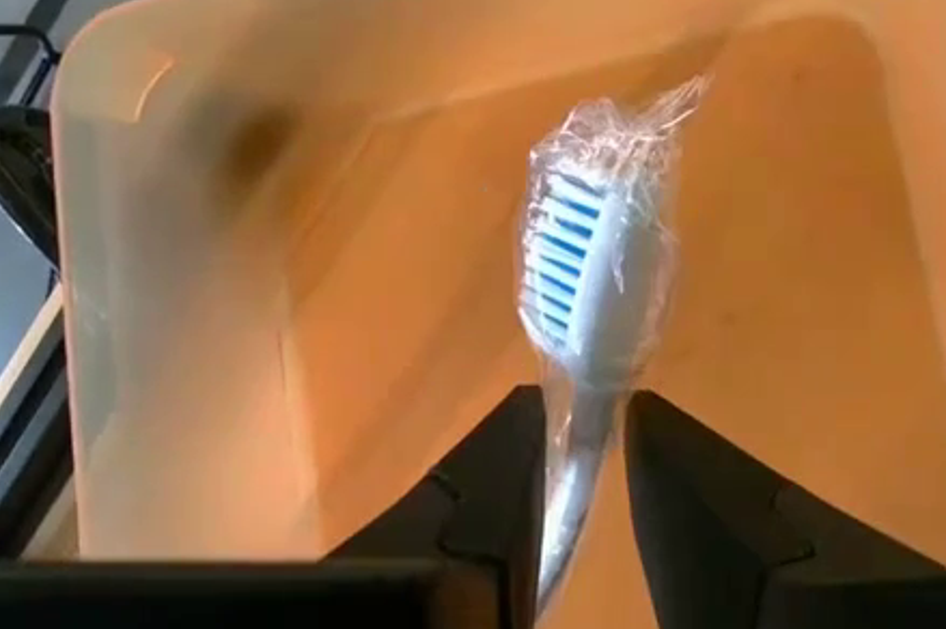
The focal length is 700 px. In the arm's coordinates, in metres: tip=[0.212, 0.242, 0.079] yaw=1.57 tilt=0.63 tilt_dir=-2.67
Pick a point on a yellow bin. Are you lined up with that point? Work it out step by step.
Yellow bin: pixel (307, 106)
Where the gripper would land, going straight down: (596, 431)
Offset right in the picture ≈ -0.092 m
Offset up in the picture ≈ 0.093 m
Picture right, in the arm's axes = (cos(yaw), sin(yaw)) = (cos(1.57), sin(1.57)) = (0.001, 1.000)
Picture up, in the arm's axes = (-sin(yaw), cos(yaw)) = (-1.000, 0.001)
Move = offset right × picture right + offset up × picture up = -0.092 × (0.001, 1.000) + 0.093 × (-1.000, 0.001) = (-0.093, -0.092) m
New position = tip + move = (0.212, 0.242) + (-0.093, -0.092) = (0.119, 0.150) m
Length of the move = √((-0.093)² + (-0.092)²) = 0.131 m
Lined up (within 0.02 m)? 0.131 ≥ 0.02, so no
